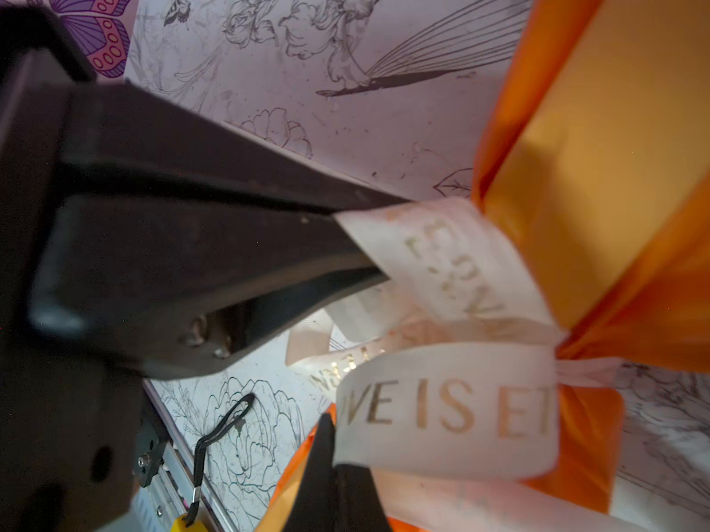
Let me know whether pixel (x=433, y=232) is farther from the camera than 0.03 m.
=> Yes.
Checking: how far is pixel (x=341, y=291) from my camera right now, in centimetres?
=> Around 9 cm.
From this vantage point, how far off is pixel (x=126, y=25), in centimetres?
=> Close to 44 cm.
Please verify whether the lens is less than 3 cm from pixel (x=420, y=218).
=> No.
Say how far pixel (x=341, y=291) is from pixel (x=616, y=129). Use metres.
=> Roughly 0.07 m.
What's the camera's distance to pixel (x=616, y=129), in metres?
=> Its depth is about 0.07 m.
